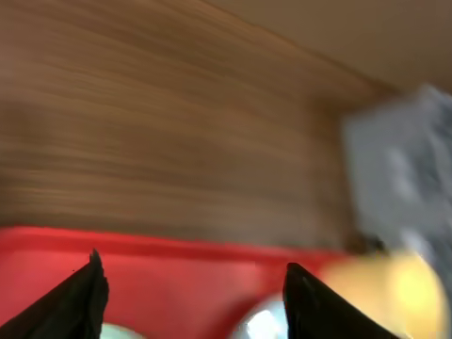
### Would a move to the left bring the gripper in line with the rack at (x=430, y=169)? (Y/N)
N

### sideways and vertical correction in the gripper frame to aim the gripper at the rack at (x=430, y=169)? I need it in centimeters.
You'd move 25.1 centimeters right and 6.9 centimeters down.

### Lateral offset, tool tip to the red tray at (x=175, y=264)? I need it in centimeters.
It's 1.6 centimeters left.

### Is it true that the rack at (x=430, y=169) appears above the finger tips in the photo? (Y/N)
Y.

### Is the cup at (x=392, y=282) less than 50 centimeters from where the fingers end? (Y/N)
Y

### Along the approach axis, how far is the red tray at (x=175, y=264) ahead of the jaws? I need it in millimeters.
Roughly 128 millimeters ahead of the tips.

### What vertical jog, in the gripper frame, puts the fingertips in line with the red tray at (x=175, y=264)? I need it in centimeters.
Move the gripper 11.4 centimeters down.

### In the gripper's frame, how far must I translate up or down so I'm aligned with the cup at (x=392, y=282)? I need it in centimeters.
Shift 13.3 centimeters down.

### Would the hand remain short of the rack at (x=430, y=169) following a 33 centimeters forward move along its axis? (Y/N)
N

